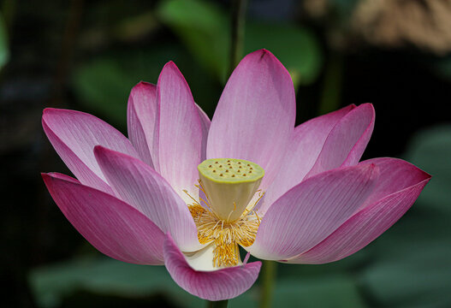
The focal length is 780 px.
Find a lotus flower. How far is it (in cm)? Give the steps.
Location: (227, 180)
Edges: (45, 176), (425, 183)
Size in pixels = sqrt((425 - 45)^2 + (183 - 176)^2) = 380 px
Actual size: about 19.4 cm
Depth = focal length * actual size / size in pixels = 780 * 19.4 / 380 = 39.8 cm
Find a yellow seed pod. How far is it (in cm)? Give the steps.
Location: (229, 185)
Edges: (227, 221), (232, 158)
Size in pixels = sqrt((232 - 227)^2 + (221 - 158)^2) = 63 px
Actual size: about 3.4 cm
Depth = focal length * actual size / size in pixels = 780 * 3.4 / 63 = 42.1 cm
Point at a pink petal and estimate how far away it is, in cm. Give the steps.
Location: (365, 224)
Edges: (290, 262), (429, 180)
Size in pixels = sqrt((429 - 290)^2 + (262 - 180)^2) = 161 px
Actual size: about 7.6 cm
Depth = focal length * actual size / size in pixels = 780 * 7.6 / 161 = 36.8 cm
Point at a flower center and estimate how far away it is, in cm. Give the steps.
Location: (228, 207)
Edges: (223, 266), (231, 158)
Size in pixels = sqrt((231 - 223)^2 + (266 - 158)^2) = 108 px
Actual size: about 5.9 cm
Depth = focal length * actual size / size in pixels = 780 * 5.9 / 108 = 42.6 cm
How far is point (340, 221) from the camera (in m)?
0.369
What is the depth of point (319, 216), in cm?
36.6
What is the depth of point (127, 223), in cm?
35.3
